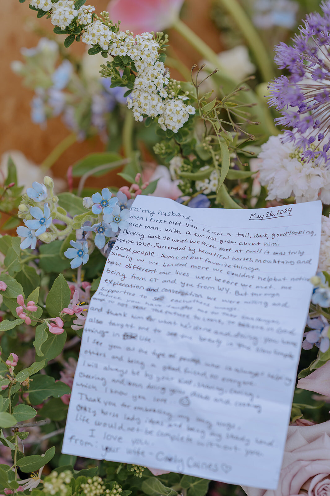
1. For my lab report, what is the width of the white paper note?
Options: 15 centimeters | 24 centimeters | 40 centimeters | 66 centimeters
15 centimeters
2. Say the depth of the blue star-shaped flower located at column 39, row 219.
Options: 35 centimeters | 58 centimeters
35 centimeters
